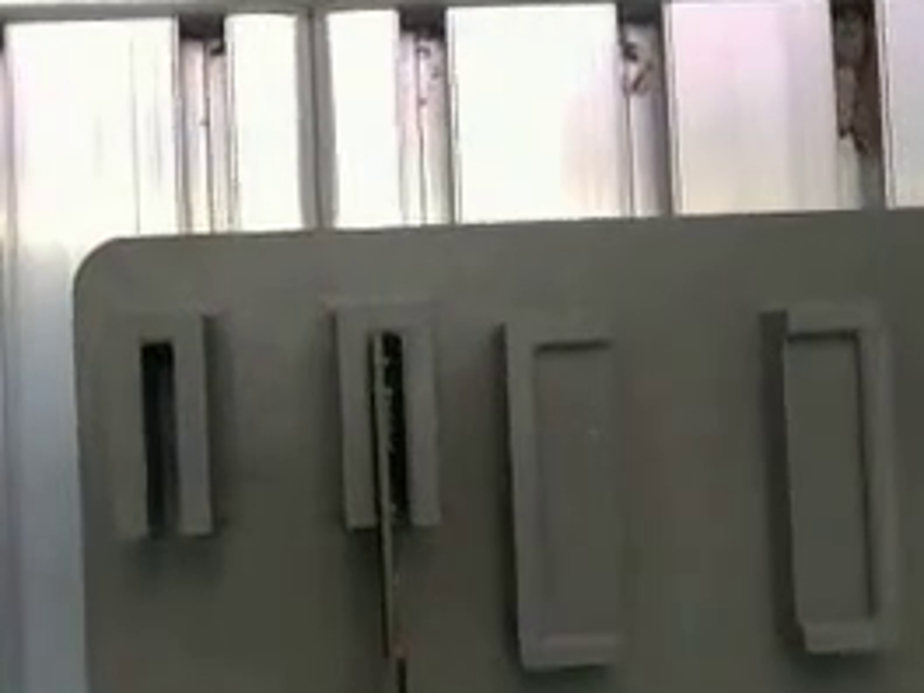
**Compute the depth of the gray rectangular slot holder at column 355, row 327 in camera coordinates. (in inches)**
8.7 inches

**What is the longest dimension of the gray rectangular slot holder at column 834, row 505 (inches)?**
2.3 inches

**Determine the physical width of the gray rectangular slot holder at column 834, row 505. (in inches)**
0.8 inches

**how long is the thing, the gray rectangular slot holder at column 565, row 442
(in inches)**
2.2 inches

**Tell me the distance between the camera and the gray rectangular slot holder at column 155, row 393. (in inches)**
8.7 inches

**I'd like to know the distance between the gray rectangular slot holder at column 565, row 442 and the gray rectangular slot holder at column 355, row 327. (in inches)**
1.7 inches

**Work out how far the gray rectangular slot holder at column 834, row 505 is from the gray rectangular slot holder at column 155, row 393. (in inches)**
4.5 inches

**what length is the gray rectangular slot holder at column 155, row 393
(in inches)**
1.4 inches

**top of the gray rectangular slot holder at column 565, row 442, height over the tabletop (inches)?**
0.8 inches

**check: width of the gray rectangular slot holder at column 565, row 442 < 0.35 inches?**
no

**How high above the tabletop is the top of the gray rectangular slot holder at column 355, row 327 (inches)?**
1.2 inches

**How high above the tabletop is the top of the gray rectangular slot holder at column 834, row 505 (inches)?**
0.8 inches

